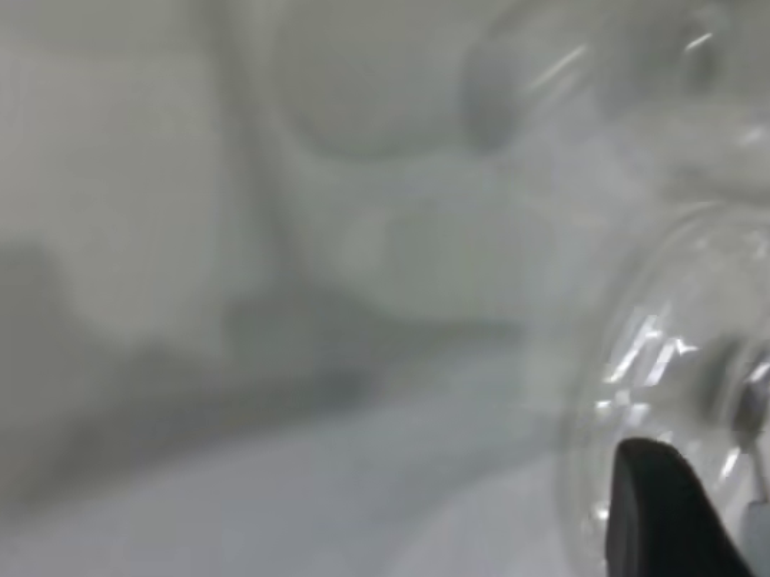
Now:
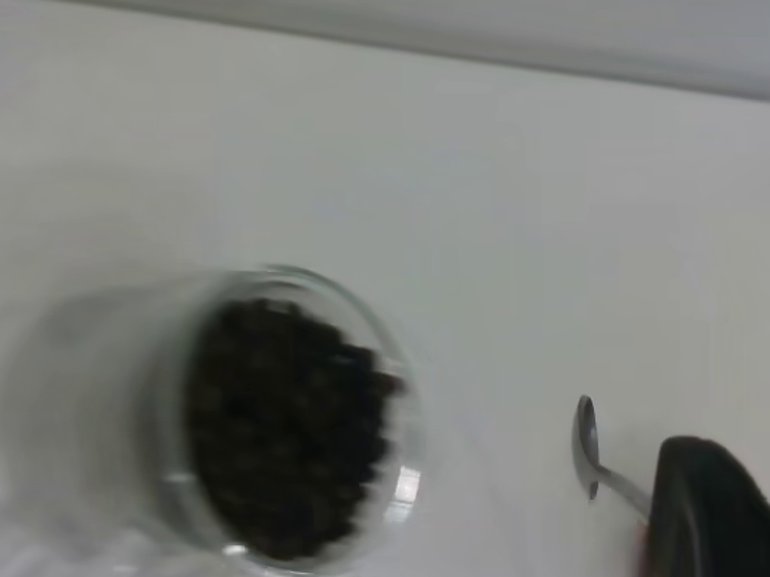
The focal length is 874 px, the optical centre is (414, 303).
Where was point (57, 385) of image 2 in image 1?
out of view
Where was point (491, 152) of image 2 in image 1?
out of view
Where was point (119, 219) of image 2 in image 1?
out of view
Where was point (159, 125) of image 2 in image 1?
out of view
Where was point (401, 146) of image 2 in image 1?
out of view
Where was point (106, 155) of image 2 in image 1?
out of view
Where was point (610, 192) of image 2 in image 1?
out of view
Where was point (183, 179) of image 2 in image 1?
out of view
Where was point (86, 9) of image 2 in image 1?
out of view
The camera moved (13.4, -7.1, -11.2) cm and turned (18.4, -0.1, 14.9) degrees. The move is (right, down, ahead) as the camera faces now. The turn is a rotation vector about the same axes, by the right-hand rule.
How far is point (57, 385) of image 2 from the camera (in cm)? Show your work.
Same point in image 1: out of view, so can't triangulate
Depth: about 28.0 cm
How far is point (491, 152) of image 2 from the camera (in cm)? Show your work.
Same point in image 1: out of view, so can't triangulate
Depth: about 47.4 cm
